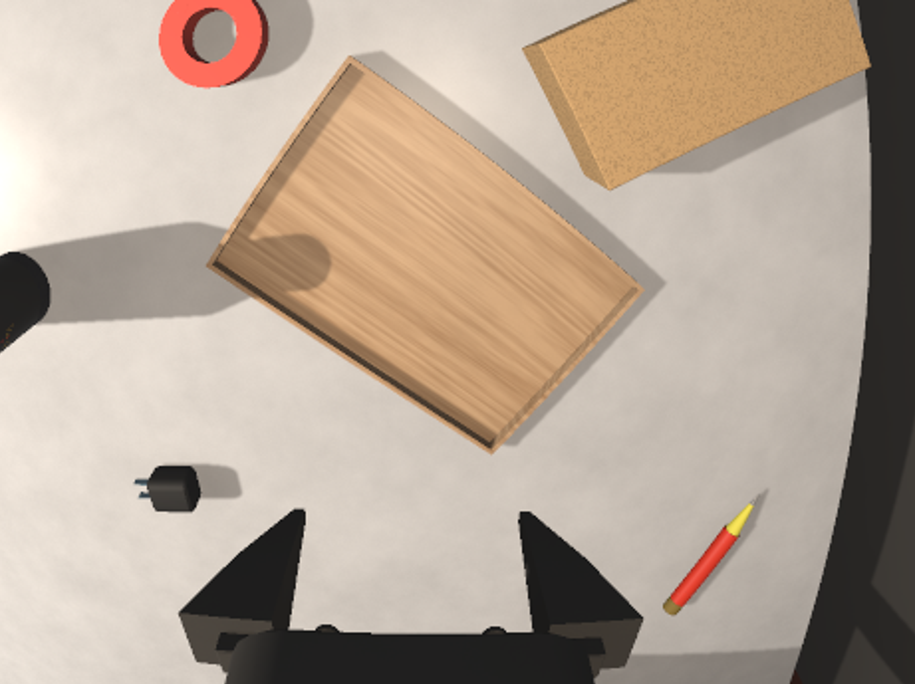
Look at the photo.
hand lateral shift for the plug	left by 17.4 cm
hand lateral shift for point (x=82, y=528)	left by 28.4 cm
hand lateral shift for the roll of tape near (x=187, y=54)	left by 12.6 cm
hand lateral shift for the marker	right by 24.6 cm
hand lateral shift for the box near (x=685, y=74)	right by 13.9 cm
